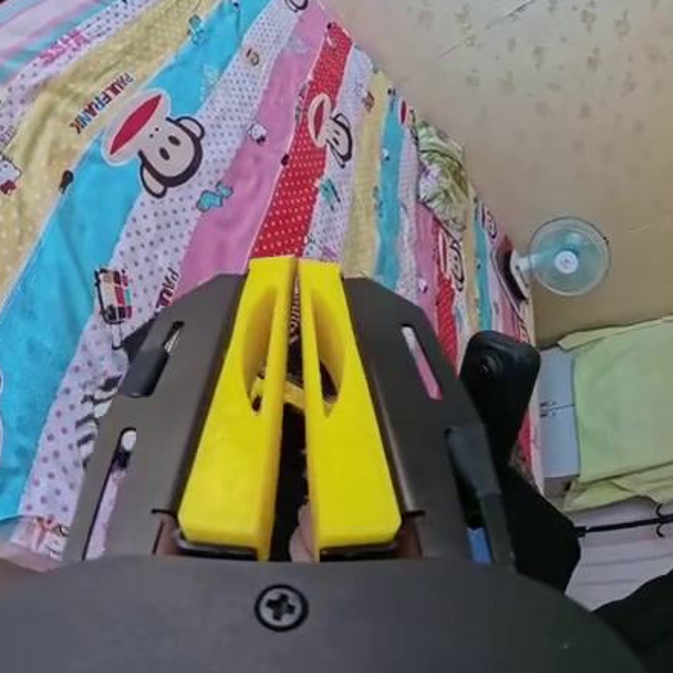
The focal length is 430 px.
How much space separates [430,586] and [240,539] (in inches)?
1.18

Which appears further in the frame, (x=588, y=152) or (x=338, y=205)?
(x=588, y=152)

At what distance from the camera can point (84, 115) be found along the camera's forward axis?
46.2 cm

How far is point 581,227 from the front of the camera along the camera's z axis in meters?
1.367

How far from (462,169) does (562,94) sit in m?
0.430

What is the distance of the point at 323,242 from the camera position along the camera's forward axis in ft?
2.571

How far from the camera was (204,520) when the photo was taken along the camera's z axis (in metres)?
0.065

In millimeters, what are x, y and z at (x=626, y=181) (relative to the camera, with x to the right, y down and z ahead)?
(1123, -546, 1372)

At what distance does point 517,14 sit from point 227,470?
1.417 meters

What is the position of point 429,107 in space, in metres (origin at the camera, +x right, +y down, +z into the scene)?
(0.321, -0.745, 1.284)

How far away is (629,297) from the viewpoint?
1.899 meters

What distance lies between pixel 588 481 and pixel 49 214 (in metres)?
2.317

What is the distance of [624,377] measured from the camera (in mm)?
1939

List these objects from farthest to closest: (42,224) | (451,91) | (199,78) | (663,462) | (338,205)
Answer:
(663,462), (451,91), (338,205), (199,78), (42,224)

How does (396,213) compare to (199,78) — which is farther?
(396,213)

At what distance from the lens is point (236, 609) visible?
0.051m

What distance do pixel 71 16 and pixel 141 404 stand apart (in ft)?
2.272

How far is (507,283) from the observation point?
1550mm

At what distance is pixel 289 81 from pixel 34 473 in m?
0.870

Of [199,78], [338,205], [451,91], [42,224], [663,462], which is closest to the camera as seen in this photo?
[42,224]

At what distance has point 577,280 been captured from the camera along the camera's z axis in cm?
145.5

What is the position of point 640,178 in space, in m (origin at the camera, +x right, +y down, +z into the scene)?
(1.173, -0.552, 1.343)
